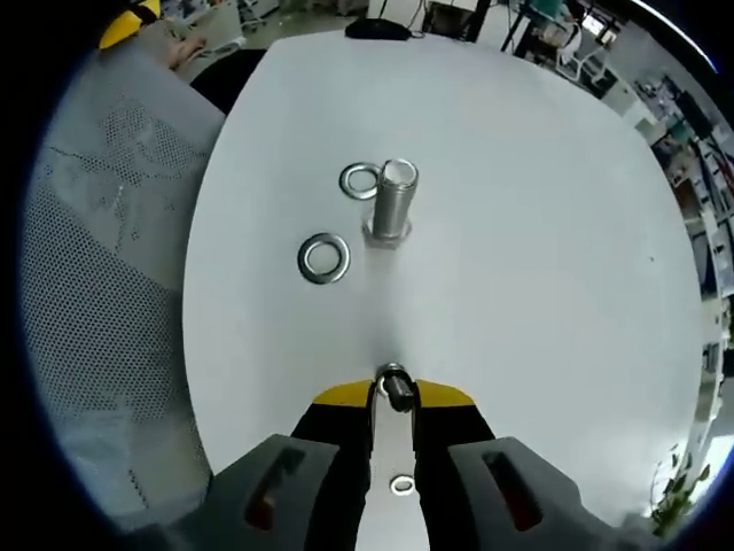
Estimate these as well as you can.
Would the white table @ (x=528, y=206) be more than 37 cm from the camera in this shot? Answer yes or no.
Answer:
No.
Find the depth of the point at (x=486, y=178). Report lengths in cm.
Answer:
Estimated at 19.1 cm.
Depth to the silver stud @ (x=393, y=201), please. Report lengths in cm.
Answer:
The silver stud @ (x=393, y=201) sits about 11.6 cm away.
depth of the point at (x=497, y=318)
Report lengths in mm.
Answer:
Looks like 161 mm.
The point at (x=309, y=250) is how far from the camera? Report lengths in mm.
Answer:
160 mm.
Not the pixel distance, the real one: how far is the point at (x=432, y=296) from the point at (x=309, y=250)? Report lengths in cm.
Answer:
Roughly 9.0 cm in a straight line.
